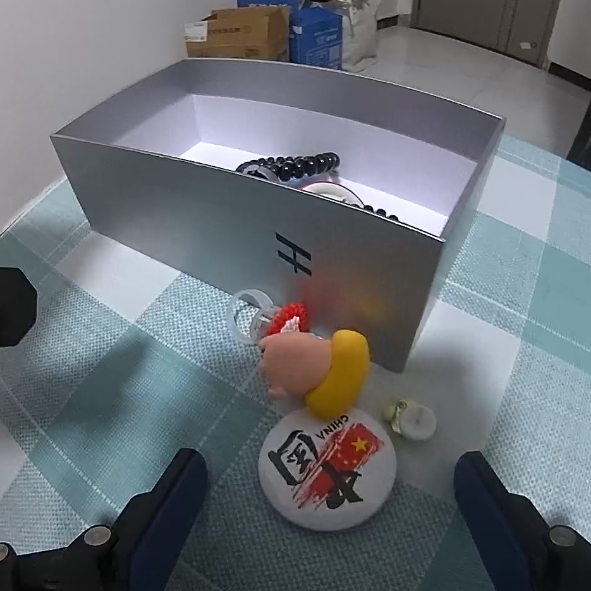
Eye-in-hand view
width of the round badge (m): 0.042
point-to-point distance the grey box at 152,159–the round badge at 327,476 (m): 0.116
depth reading for the round badge (m): 0.111
the grey box z distance from camera (m): 0.108
